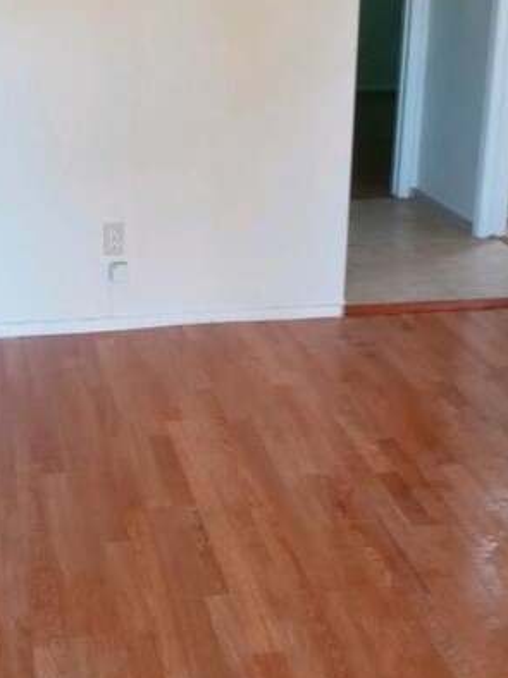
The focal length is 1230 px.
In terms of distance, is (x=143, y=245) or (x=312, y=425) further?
(x=143, y=245)

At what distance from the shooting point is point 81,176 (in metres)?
4.17

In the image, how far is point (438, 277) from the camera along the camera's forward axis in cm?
510

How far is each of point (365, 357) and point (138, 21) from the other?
1.36 metres

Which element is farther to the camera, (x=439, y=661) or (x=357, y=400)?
(x=357, y=400)

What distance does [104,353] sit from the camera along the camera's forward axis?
4.17 metres

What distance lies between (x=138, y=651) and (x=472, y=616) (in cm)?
73

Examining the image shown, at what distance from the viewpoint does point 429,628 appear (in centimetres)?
265

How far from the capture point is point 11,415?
365 centimetres

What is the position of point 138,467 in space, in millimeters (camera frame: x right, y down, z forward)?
(-316, 351, 3352)

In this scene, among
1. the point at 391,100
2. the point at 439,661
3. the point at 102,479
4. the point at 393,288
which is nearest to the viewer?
the point at 439,661

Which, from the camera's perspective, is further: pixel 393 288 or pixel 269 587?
pixel 393 288

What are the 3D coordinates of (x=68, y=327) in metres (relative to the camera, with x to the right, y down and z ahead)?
(-0.66, -0.04, 4.34)

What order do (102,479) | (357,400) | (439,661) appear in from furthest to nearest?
(357,400), (102,479), (439,661)

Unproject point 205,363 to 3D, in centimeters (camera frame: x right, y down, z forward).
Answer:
(-16, 8, 410)

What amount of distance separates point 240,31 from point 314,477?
1645mm

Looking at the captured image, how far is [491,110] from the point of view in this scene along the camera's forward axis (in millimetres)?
5521

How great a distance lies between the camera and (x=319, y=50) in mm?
4230

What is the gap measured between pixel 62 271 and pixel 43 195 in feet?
0.91

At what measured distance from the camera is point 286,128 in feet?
14.1

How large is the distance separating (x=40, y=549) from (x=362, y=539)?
0.78 m

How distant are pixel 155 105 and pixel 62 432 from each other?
1.24m

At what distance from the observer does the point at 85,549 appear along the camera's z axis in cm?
292
